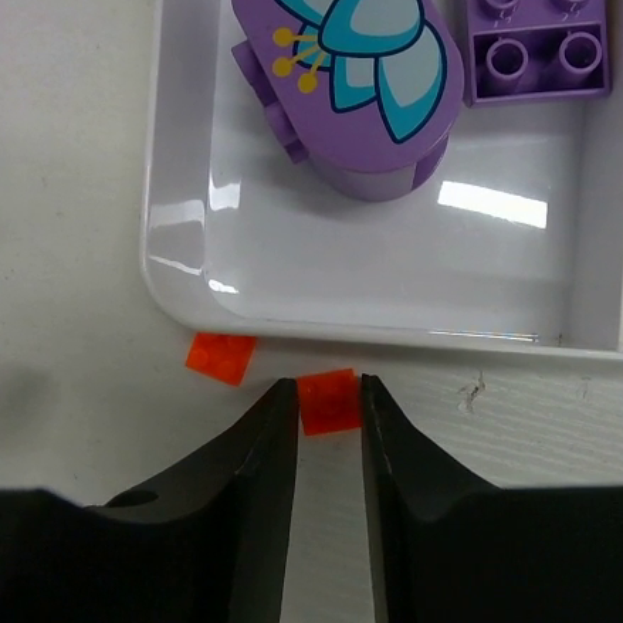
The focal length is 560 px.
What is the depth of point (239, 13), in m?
0.120
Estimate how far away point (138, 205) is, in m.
0.158
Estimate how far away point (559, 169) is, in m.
0.147
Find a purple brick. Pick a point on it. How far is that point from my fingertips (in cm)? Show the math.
Where the fingertips would meet: at (329, 390), depth: about 14.9 cm
Purple brick: at (537, 26), depth: about 12.7 cm
Ahead = object depth - fingertip depth = 12.7 - 14.9 = -2.2 cm
Right of the fingertips: about 4.8 cm
Down from the fingertips: about -8.6 cm
Distance = sqrt(ahead^2 + right^2 + down^2) = sqrt((-2.2)^2 + 4.8^2 + (-8.6)^2) = 10.1 cm
